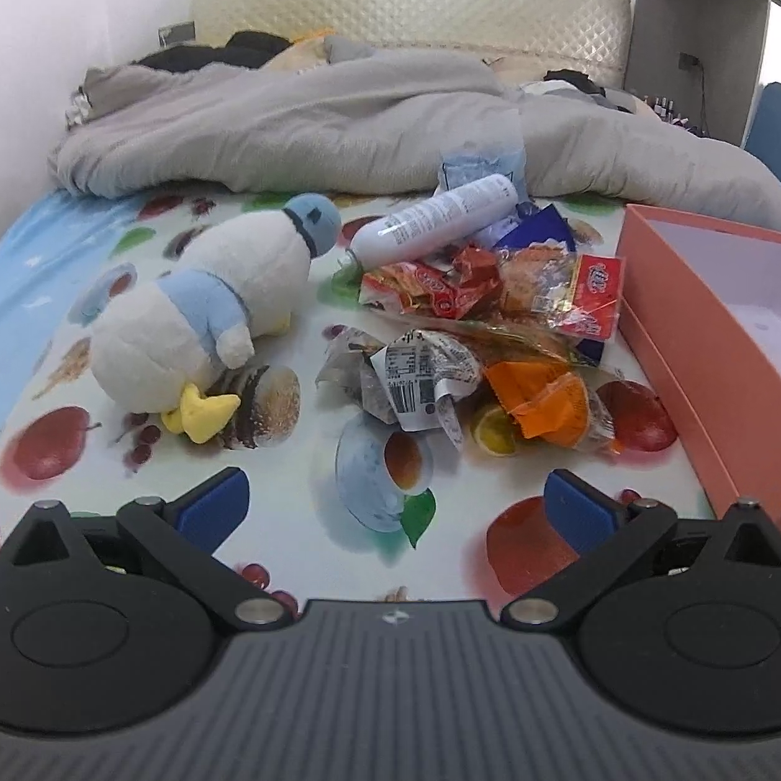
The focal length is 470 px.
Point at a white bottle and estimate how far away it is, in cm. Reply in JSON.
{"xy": [410, 234], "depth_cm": 47.9}
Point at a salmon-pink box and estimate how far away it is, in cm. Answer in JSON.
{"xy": [748, 391], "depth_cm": 25.4}
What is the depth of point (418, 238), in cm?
48.4
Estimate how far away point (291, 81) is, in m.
0.632
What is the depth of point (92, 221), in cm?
62.2
